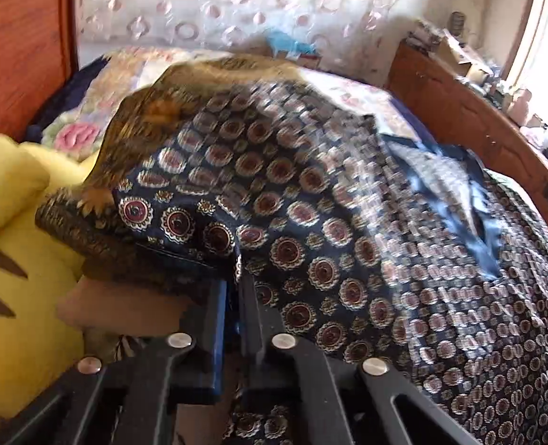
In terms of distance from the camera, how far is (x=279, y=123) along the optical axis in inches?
7.44

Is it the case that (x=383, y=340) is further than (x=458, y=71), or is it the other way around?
(x=458, y=71)

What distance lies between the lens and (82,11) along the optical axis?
45.38 inches

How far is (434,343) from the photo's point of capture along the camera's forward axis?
179mm

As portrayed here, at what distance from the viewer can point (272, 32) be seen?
157.8 centimetres

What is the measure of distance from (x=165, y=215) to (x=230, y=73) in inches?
7.32

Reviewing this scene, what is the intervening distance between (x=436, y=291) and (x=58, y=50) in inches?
43.90

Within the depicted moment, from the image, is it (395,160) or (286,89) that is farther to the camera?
(395,160)

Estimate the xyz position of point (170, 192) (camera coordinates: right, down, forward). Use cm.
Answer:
(-4.8, -1.4, 13.1)

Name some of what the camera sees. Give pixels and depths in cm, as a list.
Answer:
- bed [126, 84]: 73.5 cm
- gold-brown brocade cloth [155, 117]: 19.0 cm

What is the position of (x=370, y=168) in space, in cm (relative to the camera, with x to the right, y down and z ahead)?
(9.2, -5.0, 26.3)

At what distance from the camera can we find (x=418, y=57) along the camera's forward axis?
1595 mm

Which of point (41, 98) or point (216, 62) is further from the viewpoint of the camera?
point (41, 98)

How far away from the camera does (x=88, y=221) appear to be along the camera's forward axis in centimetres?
10.8

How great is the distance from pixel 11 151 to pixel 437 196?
501 millimetres

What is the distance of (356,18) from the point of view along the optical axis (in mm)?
1550

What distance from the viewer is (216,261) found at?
4.92 inches

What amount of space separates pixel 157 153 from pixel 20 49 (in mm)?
762
